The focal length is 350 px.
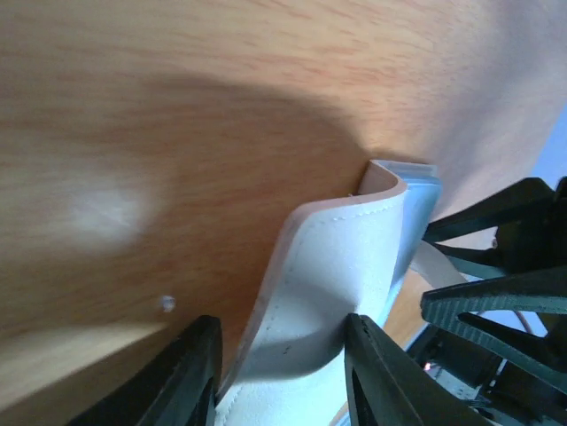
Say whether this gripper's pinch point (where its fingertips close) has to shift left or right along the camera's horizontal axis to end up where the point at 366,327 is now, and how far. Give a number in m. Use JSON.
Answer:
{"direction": "right", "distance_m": 0.020}

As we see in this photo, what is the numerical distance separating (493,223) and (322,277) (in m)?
0.154

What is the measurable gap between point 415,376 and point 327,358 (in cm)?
3.8

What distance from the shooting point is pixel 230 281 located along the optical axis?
0.100 meters

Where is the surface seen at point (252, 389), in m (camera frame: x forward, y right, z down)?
(0.085, -0.007, 0.044)

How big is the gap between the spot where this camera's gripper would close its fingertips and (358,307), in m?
0.022

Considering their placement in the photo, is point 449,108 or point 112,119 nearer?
point 112,119

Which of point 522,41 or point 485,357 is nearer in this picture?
point 522,41

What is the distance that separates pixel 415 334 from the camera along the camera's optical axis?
15.17 inches

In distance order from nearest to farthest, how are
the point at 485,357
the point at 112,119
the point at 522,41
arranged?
the point at 112,119
the point at 522,41
the point at 485,357

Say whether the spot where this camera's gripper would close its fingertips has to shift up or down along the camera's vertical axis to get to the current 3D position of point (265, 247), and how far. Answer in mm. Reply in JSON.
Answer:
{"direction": "up", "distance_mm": 23}

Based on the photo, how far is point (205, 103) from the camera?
0.070m

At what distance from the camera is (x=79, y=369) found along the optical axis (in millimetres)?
74

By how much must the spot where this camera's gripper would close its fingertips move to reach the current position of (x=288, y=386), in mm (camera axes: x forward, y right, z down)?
(-3, 1, 13)

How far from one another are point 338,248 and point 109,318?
0.053 m

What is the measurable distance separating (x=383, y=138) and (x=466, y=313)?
0.095 meters

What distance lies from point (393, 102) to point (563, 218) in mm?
121

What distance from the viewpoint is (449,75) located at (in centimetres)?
15.5

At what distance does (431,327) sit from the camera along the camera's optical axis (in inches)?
16.32

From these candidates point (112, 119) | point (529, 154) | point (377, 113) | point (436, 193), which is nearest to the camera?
point (112, 119)

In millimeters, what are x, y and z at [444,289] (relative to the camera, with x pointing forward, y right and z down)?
(157, 74, 36)

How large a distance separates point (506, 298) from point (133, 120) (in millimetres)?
155

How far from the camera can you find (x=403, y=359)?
6.7 cm

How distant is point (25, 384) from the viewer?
0.066 metres

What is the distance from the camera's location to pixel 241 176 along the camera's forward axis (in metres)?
0.085

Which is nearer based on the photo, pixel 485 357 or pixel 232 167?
pixel 232 167

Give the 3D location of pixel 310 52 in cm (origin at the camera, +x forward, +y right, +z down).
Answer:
(8.5, 0.7, -3.9)
